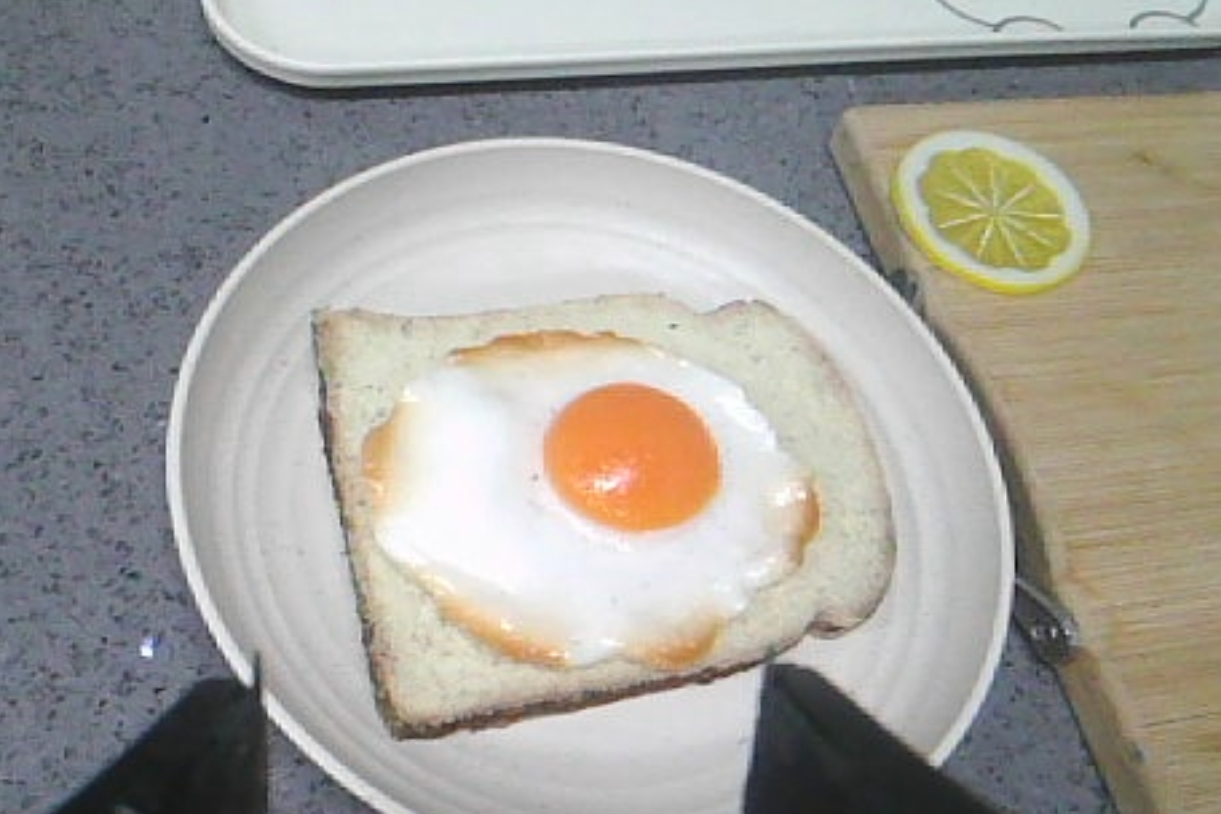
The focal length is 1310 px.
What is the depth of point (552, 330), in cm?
32.7
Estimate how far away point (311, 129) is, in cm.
37.9
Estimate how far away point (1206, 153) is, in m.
0.419
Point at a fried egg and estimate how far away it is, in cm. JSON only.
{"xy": [587, 494], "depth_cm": 29.9}
